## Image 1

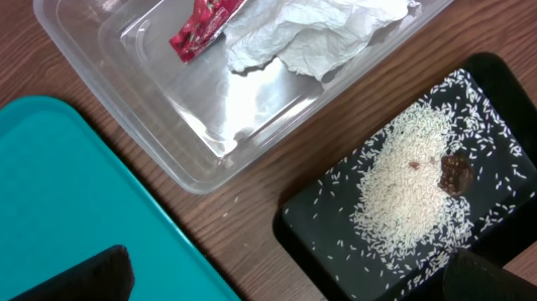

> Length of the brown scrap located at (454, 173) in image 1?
Approx. 4.8 cm
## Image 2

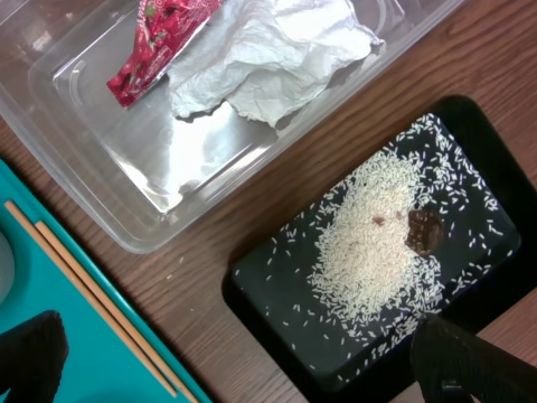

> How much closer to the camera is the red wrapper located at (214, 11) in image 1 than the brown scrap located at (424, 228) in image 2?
5.5 cm
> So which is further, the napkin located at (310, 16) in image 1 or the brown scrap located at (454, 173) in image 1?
The brown scrap
